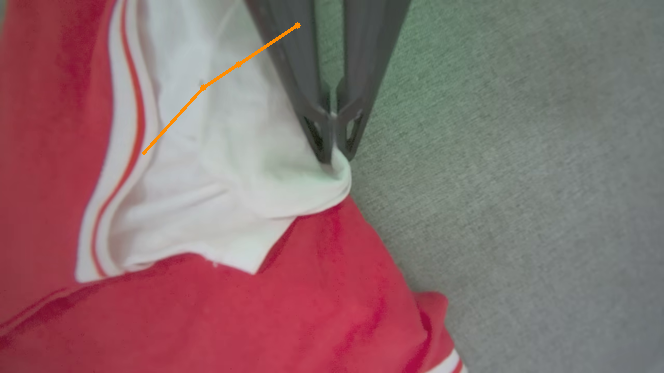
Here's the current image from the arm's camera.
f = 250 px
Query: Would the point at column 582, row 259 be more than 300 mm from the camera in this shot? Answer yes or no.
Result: No
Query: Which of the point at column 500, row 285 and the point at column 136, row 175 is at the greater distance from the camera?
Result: The point at column 500, row 285
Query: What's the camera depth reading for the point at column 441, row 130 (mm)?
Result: About 111 mm
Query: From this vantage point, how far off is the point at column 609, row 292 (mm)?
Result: About 129 mm
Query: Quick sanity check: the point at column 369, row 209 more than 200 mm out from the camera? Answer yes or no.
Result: No
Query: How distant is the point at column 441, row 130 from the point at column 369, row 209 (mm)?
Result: About 47 mm
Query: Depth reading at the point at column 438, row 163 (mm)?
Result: About 112 mm
